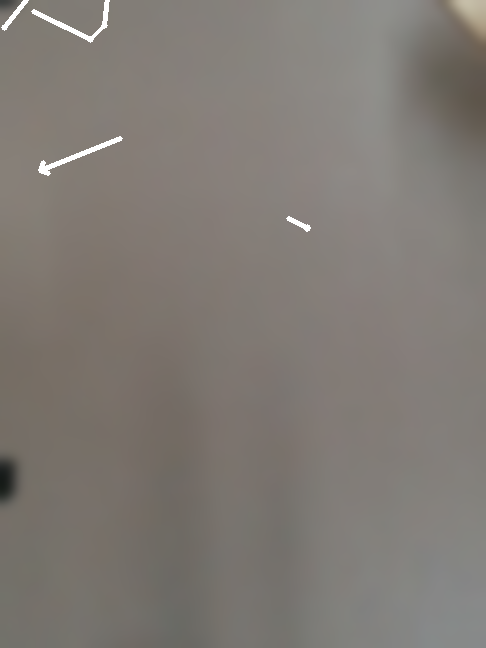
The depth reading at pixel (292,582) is 62.6 centimeters.
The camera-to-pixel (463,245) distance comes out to 59.6 centimeters.
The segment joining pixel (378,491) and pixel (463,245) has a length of 20.6 centimeters.
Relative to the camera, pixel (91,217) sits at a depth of 64.7 centimeters.
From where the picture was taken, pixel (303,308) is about 61.9 centimeters away.
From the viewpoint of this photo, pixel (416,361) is 60.5 centimeters away.
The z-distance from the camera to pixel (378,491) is 61.2 centimeters.
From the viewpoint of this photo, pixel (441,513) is 60.4 centimeters away.
